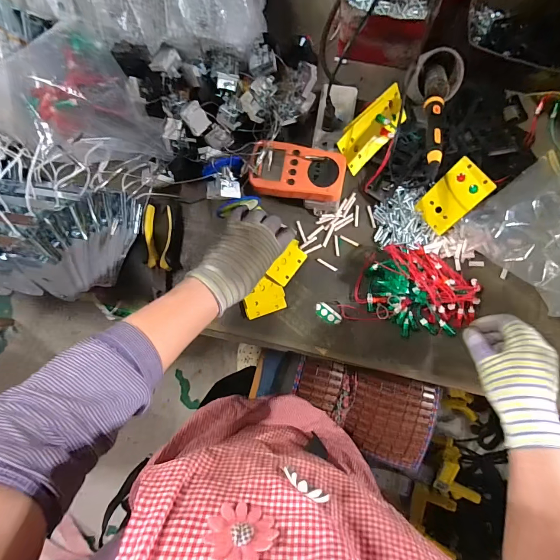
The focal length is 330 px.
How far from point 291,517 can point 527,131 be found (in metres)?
0.598

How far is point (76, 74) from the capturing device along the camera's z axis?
1.563 feet

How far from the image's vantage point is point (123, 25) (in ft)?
1.470

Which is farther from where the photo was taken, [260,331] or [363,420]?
[363,420]

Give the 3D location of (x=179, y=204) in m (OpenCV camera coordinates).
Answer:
(-0.154, -0.116, 0.521)

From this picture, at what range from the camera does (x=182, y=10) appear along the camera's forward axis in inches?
16.97

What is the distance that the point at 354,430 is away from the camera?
0.714 metres

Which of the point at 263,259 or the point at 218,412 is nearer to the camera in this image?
the point at 263,259

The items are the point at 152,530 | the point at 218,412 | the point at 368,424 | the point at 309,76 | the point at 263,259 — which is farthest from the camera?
the point at 368,424

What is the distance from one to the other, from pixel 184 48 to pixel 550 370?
0.614 metres

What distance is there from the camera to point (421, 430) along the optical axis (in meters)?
0.693

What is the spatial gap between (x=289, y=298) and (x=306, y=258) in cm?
6.5

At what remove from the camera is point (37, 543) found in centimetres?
21.2

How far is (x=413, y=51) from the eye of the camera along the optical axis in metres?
0.484

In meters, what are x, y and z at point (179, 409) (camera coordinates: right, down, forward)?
(-0.376, 0.491, 1.239)

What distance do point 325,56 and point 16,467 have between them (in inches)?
24.20

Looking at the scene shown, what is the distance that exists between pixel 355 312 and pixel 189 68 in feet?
1.436

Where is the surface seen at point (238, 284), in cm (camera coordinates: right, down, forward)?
(-4.8, 0.6, 39.8)

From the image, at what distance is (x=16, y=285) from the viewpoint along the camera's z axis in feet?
1.392

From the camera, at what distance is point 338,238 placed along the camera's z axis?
497 mm

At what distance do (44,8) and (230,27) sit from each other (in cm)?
24.0

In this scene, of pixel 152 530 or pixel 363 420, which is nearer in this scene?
pixel 152 530

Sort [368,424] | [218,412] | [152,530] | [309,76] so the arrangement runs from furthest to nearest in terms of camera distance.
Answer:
[368,424] → [218,412] → [309,76] → [152,530]
